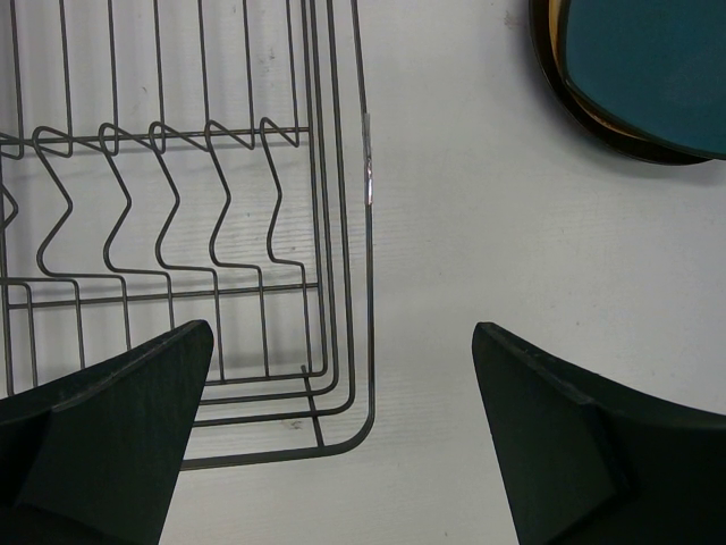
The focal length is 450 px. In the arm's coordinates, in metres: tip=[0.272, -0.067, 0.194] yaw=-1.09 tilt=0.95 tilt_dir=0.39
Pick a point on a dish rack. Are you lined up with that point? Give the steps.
Dish rack: pixel (152, 216)
Spot straight below the gripper: (321, 316)
Offset right in the picture ≈ -0.121 m
Offset up in the picture ≈ 0.071 m
Picture right, in the arm's axes = (cos(yaw), sin(yaw)) = (cos(-1.09), sin(-1.09)) = (0.462, -0.887)
Picture up, in the arm's axes = (-sin(yaw), cos(yaw)) = (0.887, 0.462)
Move = offset right × picture right + offset up × picture up = -0.121 × (0.462, -0.887) + 0.071 × (0.887, 0.462) = (0.007, 0.140) m
New position = tip + move = (0.272, -0.067) + (0.007, 0.140) = (0.279, 0.073) m
Distance to move = √(0.007² + 0.140²) = 0.140 m
Lined up (within 0.02 m)? 0.140 ≥ 0.02, so no
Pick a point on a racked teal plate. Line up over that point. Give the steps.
Racked teal plate: pixel (647, 61)
Spot straight below the gripper: (321, 316)
Offset right in the picture ≈ 0.229 m
Offset up in the picture ≈ 0.183 m
Picture right, in the arm's axes = (cos(yaw), sin(yaw)) = (cos(-1.09), sin(-1.09)) = (0.462, -0.887)
Picture up, in the arm's axes = (-sin(yaw), cos(yaw)) = (0.887, 0.462)
Move = offset right × picture right + offset up × picture up = 0.229 × (0.462, -0.887) + 0.183 × (0.887, 0.462) = (0.268, -0.119) m
New position = tip + move = (0.272, -0.067) + (0.268, -0.119) = (0.540, -0.186) m
Distance to move = √(0.268² + (-0.119)²) = 0.293 m
Lined up before moving (within 0.02 m)? 0.293 ≥ 0.02, so no
